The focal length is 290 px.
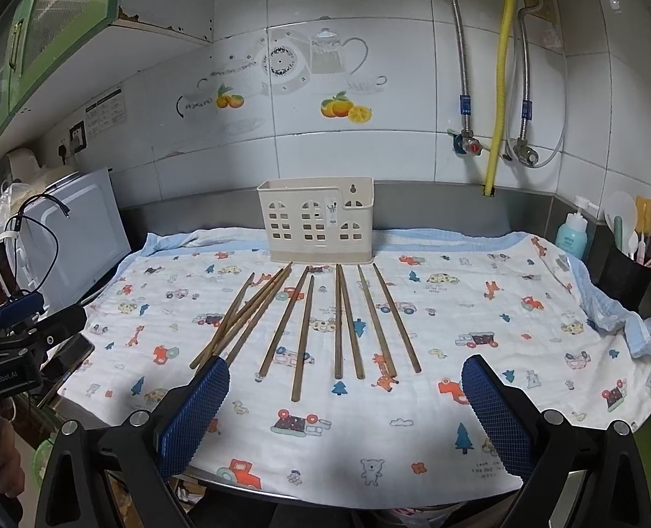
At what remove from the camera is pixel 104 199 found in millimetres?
535

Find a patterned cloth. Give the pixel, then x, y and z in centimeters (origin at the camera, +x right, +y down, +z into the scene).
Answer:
(483, 314), at (22.4, 7.1, 35.9)

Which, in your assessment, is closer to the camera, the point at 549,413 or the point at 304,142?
the point at 549,413

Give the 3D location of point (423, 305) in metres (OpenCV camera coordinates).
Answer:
(0.141, 0.060, 0.393)

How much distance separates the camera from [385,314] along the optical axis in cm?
38.5

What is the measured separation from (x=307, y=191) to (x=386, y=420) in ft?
1.146

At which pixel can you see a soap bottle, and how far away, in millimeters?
[572, 236], 389 millimeters

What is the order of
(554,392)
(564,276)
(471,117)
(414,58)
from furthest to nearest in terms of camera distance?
(471,117), (414,58), (564,276), (554,392)

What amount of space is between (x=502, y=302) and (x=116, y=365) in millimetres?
588

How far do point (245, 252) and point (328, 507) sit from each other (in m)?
0.495

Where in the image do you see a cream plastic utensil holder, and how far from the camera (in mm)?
(317, 218), 474 mm

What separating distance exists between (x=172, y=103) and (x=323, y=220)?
471mm

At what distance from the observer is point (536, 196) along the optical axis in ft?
1.677

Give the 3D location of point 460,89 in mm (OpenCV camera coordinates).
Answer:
(266, -358, 454)

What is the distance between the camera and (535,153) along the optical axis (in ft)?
1.363

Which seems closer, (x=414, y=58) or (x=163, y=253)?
(x=414, y=58)

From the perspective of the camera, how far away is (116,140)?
57.1 centimetres

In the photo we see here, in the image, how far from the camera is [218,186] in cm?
62.4

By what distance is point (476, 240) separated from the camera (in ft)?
1.850

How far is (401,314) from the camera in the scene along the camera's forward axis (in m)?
0.382
